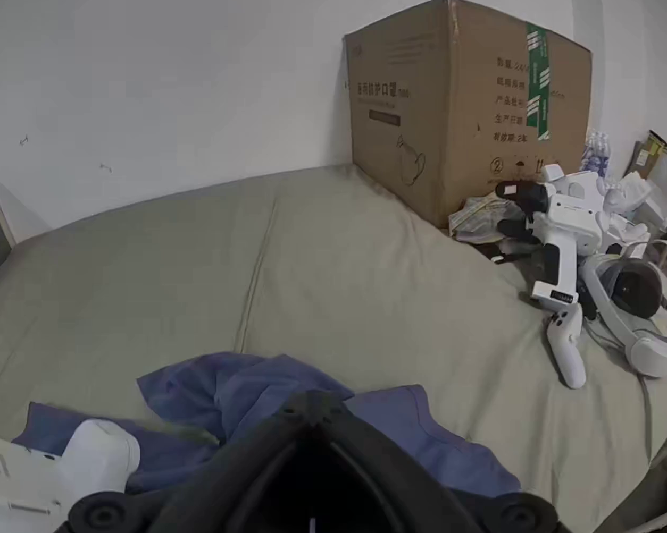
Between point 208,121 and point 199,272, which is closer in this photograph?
point 199,272

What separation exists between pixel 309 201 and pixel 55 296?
0.677 meters

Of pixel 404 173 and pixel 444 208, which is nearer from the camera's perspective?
pixel 444 208

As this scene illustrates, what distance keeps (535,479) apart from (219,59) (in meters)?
1.212

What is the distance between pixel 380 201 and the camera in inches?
30.35

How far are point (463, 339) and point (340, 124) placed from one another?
92.6 centimetres

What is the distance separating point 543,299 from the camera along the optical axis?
39.9 centimetres

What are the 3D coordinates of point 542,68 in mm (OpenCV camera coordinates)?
(490, -454, 490)

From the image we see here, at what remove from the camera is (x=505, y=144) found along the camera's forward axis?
0.575m

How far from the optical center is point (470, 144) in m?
0.559

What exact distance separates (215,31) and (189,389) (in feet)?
3.396

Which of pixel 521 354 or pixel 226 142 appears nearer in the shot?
pixel 521 354

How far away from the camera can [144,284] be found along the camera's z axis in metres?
0.501

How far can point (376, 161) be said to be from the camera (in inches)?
35.59

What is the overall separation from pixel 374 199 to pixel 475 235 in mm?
307

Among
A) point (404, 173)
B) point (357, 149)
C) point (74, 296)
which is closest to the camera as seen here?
point (74, 296)

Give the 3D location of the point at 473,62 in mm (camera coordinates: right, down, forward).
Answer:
(279, -395, 463)

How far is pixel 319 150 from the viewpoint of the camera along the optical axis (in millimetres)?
1072

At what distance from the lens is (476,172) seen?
59.8cm

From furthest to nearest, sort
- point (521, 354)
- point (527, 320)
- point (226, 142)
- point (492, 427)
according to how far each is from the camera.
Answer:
point (226, 142), point (527, 320), point (521, 354), point (492, 427)

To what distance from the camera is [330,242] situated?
0.596 m

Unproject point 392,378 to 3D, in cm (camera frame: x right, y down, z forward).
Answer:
(7.0, 12.9, 33.2)

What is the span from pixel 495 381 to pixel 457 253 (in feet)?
0.941
